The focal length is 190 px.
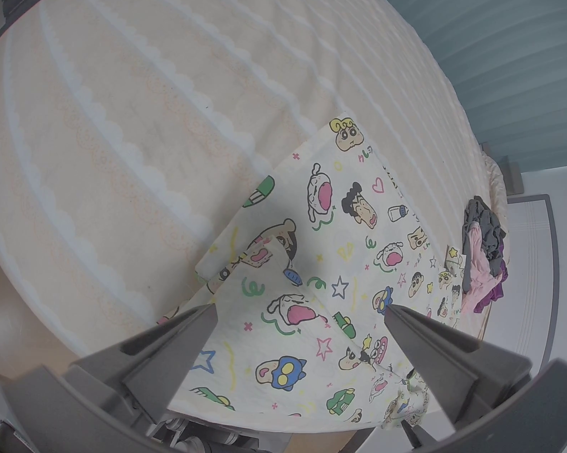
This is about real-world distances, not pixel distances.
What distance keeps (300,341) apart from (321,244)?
3.83 inches

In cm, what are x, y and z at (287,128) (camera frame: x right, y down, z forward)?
(0.3, -10.1, 17.6)

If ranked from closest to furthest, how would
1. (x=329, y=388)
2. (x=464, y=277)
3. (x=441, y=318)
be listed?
1. (x=329, y=388)
2. (x=441, y=318)
3. (x=464, y=277)

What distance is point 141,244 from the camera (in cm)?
12.1

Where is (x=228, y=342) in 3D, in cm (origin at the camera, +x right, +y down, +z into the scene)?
(-4.3, 8.9, 12.8)

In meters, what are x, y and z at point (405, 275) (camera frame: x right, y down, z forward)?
(0.188, 0.078, 0.249)

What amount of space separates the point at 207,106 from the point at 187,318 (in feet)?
0.551

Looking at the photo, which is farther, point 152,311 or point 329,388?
point 329,388

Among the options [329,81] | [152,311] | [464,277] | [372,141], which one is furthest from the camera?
[464,277]

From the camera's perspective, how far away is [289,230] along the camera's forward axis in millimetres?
170

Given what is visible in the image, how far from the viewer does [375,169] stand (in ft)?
0.736

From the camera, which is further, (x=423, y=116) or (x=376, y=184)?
(x=423, y=116)

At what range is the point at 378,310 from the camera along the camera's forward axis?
0.220 metres

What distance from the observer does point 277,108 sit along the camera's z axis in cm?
17.2

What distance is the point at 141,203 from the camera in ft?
0.403

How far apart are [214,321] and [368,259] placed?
18.7cm

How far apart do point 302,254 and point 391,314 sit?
0.340 feet

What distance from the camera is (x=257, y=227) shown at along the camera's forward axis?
0.156 meters

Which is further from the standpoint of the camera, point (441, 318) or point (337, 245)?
point (441, 318)

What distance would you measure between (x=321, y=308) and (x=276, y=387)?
92 millimetres

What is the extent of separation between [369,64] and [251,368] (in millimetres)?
482

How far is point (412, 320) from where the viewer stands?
0.064 meters

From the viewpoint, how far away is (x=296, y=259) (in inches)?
6.76
